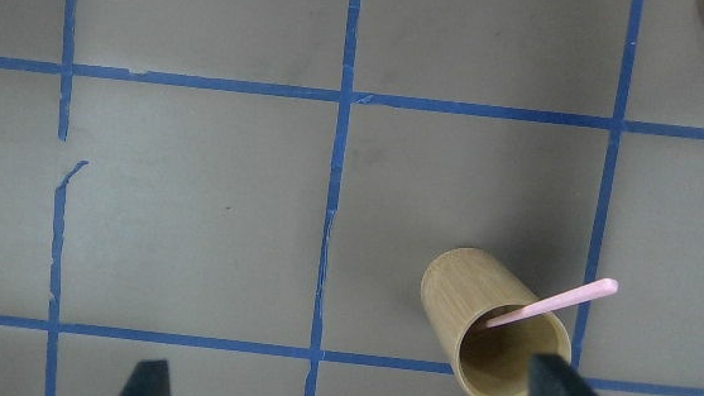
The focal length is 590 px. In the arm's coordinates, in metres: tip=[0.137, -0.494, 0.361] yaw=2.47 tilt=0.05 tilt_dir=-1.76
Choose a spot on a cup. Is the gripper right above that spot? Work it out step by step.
Cup: pixel (467, 289)
Where the gripper would land: (326, 193)
Offset right in the picture ≈ 0.102 m
Offset up in the picture ≈ -0.063 m
Picture right, in the arm's axes = (cos(yaw), sin(yaw)) = (cos(2.47), sin(2.47)) = (-0.783, 0.622)
Picture up, in the arm's axes = (-sin(yaw), cos(yaw)) = (-0.622, -0.783)
Move = offset right × picture right + offset up × picture up = 0.102 × (-0.783, 0.622) + (-0.063) × (-0.622, -0.783) = (-0.041, 0.113) m
Target = tip + move = (0.137, -0.494) + (-0.041, 0.113) = (0.096, -0.381) m
Length of the move = √((-0.041)² + 0.113²) = 0.120 m
Lined up (within 0.02 m)? 0.120 ≥ 0.02, so no
